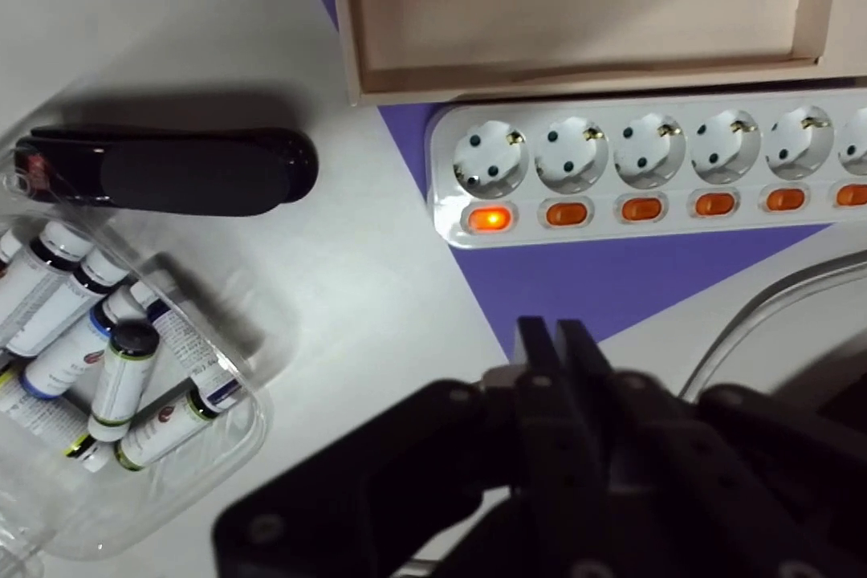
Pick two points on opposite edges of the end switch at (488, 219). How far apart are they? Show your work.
Real span ≈ 2.3 cm
Edge pixels: (467, 219), (511, 219)
Span in pixels = 511 - 467 = 44 px
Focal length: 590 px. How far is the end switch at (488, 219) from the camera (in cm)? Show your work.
Distance from the camera = focal length · real span / span in pixels = 590 · 2.3 / 44 = 30.8 cm
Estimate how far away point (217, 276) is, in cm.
33.9
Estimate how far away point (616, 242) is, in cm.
36.3
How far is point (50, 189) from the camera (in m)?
0.26
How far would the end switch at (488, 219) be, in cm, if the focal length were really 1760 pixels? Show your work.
Distance from the camera = focal length · real span / span in pixels = 1760 · 2.3 / 44 = 92.0 cm
